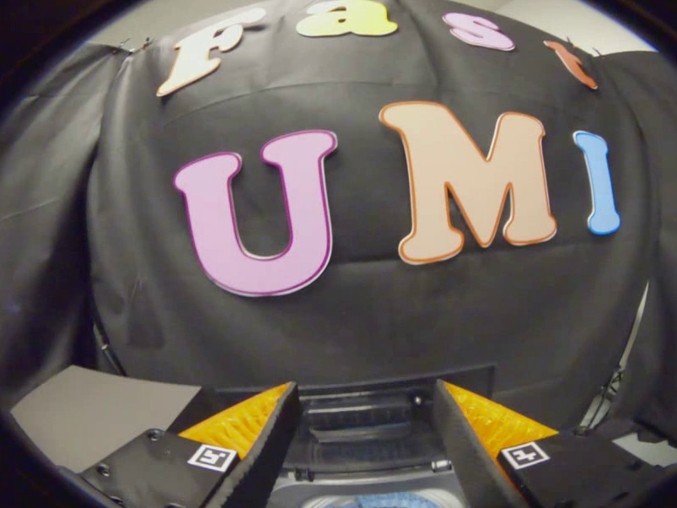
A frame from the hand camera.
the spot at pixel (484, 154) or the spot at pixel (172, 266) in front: spot at pixel (484, 154)
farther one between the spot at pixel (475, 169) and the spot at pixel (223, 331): spot at pixel (223, 331)
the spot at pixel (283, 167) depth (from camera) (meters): 0.414
